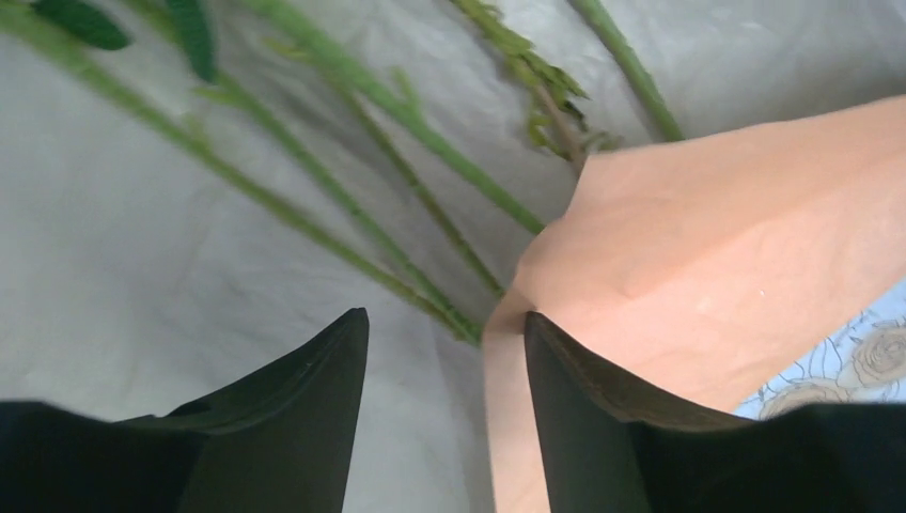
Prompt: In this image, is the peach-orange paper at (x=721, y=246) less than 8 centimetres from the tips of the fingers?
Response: No

